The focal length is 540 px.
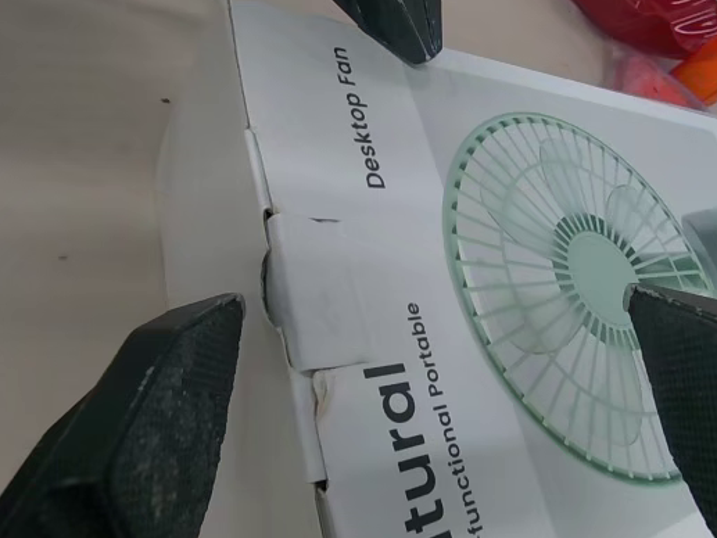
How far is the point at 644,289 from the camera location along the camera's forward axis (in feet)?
0.32

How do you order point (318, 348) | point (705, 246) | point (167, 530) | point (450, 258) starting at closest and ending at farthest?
point (167, 530) < point (318, 348) < point (450, 258) < point (705, 246)

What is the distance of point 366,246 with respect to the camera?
0.11 meters

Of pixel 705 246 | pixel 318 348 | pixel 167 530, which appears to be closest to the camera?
pixel 167 530

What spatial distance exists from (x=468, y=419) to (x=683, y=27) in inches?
21.26

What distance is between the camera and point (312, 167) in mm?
113

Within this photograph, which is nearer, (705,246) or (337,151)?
(337,151)

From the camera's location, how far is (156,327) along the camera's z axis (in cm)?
7.8

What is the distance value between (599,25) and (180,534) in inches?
18.79

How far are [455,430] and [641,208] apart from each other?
11.2 cm

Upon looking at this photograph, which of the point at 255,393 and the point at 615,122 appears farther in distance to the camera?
the point at 615,122

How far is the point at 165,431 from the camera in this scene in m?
0.07

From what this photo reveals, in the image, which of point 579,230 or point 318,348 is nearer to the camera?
point 318,348

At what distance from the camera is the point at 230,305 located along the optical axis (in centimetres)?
9.6

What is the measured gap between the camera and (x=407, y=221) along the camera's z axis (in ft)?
0.40

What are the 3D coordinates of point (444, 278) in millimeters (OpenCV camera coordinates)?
(20, 2, 122)

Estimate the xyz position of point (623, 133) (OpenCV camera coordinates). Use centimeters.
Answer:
(9.5, -4.8, 18.6)

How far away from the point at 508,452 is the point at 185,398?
0.07m

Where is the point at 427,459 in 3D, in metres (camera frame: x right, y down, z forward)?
(0.013, 0.036, 0.102)

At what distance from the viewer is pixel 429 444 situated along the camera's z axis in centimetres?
10.3

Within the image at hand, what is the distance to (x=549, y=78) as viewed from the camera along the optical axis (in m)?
0.18

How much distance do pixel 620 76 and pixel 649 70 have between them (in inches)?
1.36

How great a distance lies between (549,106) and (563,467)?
0.11 m
